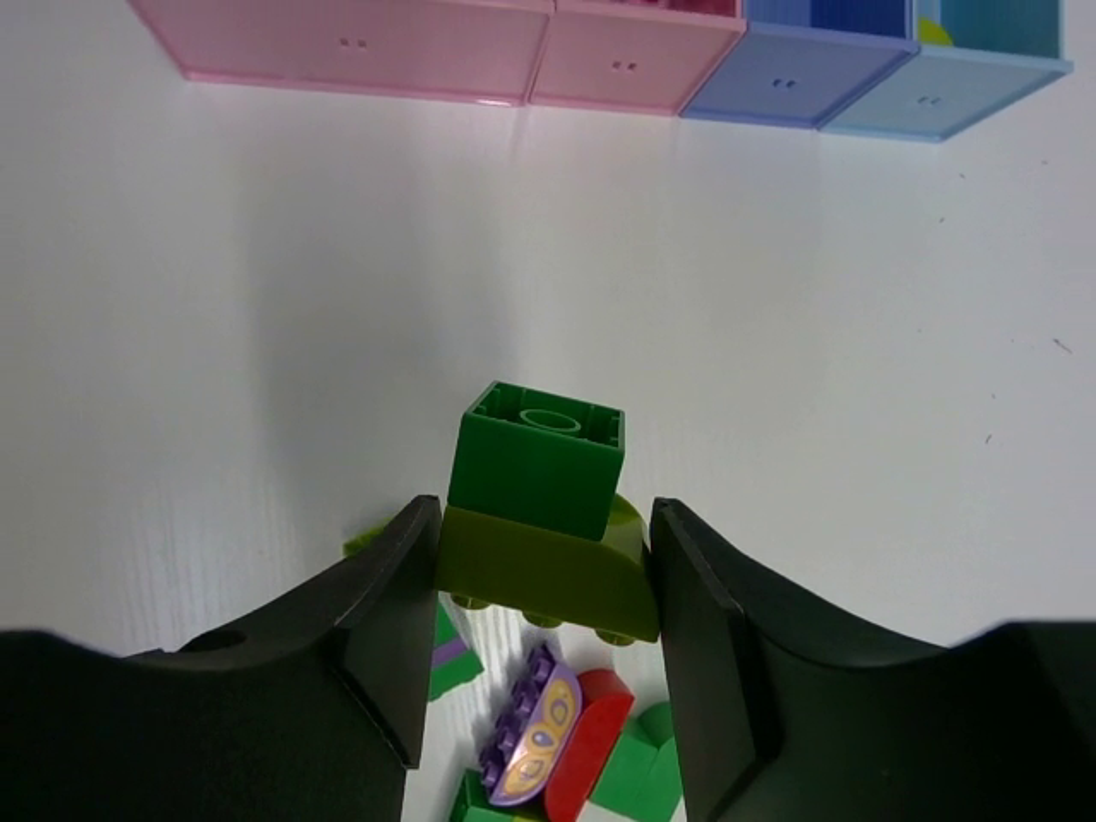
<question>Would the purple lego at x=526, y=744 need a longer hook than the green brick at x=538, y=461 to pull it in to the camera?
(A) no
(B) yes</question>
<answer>(B) yes</answer>
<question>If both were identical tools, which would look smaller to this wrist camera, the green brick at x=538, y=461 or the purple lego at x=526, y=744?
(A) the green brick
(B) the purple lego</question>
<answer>(B) the purple lego</answer>
